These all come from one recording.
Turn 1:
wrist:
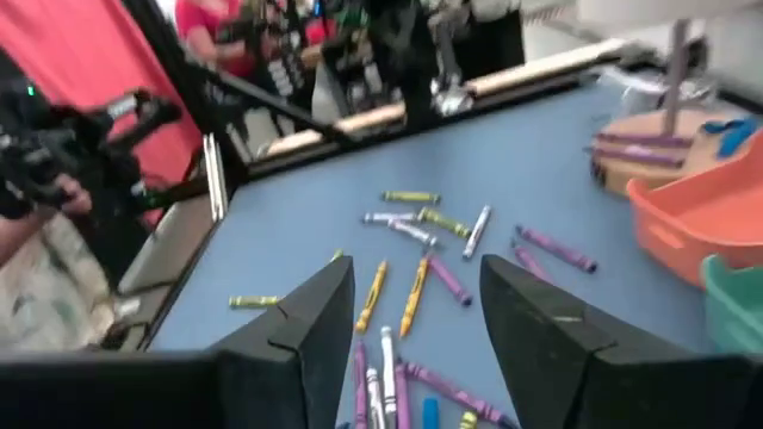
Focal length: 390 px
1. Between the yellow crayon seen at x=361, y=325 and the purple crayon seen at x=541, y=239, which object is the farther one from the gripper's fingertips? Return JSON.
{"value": "purple crayon"}
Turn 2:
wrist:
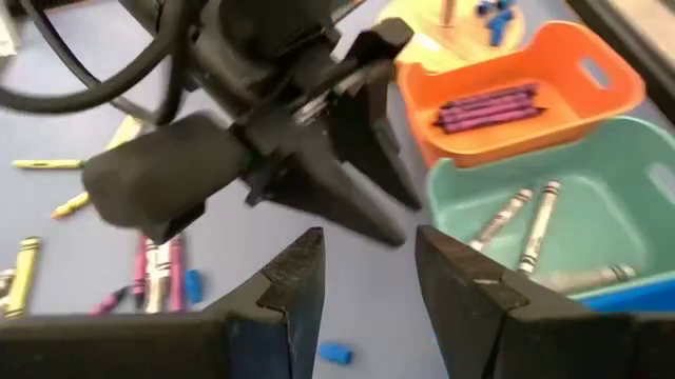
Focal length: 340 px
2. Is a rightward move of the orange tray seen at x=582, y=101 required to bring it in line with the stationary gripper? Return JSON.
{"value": false}
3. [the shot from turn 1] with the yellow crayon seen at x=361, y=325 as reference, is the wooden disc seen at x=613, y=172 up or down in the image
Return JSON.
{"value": "up"}
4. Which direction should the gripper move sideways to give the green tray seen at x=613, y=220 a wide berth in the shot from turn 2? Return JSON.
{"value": "left"}
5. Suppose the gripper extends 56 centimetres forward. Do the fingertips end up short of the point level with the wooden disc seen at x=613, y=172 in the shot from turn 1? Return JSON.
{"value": false}
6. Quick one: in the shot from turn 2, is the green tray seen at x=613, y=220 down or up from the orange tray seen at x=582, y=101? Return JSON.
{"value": "down"}
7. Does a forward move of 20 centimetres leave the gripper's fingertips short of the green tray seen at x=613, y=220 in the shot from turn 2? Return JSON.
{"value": false}
